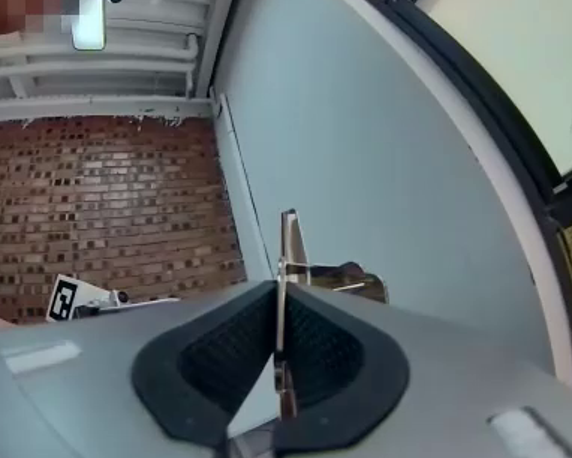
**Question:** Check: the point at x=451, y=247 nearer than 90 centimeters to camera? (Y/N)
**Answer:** Y

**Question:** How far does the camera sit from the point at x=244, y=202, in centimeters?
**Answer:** 130.1 centimeters

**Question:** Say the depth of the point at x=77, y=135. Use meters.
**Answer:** 1.150 meters

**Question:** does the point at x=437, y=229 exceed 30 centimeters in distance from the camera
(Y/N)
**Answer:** Y

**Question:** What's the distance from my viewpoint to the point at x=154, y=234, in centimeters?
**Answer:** 127.6 centimeters

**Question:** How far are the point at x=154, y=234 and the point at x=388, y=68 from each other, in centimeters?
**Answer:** 140.7 centimeters

